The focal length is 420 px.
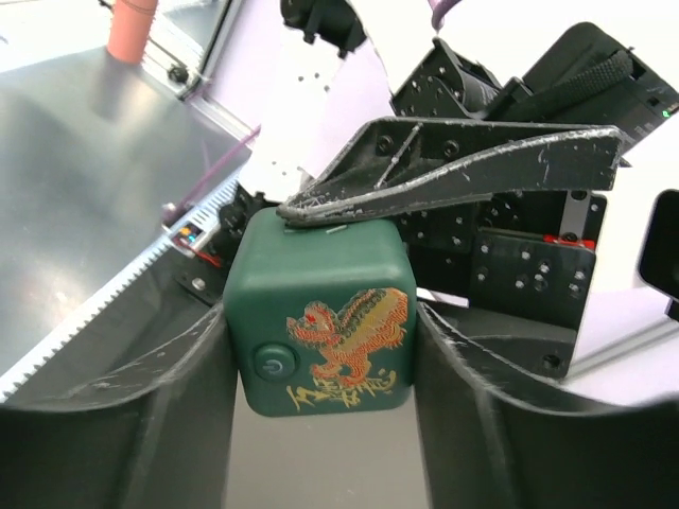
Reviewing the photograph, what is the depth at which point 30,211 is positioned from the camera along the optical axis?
50.4 centimetres

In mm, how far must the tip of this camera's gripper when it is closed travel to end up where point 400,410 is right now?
546

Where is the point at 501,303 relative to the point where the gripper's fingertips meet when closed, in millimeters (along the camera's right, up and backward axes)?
(80, -2, -47)

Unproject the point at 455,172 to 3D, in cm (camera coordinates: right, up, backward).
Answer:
(4.1, 3.0, -14.7)

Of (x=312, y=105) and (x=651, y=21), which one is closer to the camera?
(x=312, y=105)

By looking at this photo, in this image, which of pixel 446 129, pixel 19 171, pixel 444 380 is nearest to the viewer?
pixel 444 380

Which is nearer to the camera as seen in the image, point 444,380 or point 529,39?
point 444,380

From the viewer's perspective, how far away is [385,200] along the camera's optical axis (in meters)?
0.14

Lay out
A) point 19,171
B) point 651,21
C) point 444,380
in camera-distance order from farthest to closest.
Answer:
1. point 651,21
2. point 19,171
3. point 444,380

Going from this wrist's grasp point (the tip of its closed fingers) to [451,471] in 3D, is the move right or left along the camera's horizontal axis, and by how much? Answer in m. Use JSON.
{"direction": "right", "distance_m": 0.031}

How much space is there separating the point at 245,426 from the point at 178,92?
0.63m

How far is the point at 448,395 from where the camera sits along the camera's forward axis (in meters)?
0.10

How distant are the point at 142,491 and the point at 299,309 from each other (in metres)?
0.06

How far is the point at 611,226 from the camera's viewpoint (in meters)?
0.18

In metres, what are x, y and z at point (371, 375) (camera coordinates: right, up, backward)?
(0.010, -0.037, -0.130)

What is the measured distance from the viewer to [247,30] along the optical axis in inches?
28.95

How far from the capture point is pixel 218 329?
0.380ft

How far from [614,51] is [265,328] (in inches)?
8.91

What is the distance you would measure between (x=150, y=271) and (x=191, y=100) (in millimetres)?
416

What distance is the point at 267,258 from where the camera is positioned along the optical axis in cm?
12.8

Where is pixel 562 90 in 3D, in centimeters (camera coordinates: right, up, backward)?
(12.0, 9.0, -22.1)

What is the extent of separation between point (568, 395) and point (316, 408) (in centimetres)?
8.0

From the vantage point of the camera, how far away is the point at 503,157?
147 mm

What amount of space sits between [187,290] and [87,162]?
0.790ft

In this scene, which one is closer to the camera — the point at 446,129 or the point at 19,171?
the point at 446,129

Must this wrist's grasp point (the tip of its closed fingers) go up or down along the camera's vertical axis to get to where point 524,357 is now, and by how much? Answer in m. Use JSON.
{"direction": "down", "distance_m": 0.024}

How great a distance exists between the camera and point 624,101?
0.683 ft
